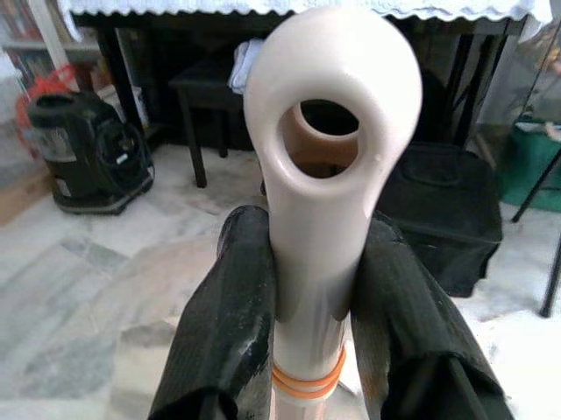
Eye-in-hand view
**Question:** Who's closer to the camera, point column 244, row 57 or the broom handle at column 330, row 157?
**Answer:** the broom handle at column 330, row 157

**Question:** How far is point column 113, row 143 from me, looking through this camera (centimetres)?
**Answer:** around 124.3 centimetres

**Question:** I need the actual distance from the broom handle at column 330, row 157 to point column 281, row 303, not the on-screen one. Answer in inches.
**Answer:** around 1.5 inches

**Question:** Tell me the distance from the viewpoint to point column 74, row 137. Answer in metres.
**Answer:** around 1.184 metres

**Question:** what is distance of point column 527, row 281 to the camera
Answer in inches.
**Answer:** around 40.1 inches

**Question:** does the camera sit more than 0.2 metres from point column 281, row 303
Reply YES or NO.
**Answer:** NO

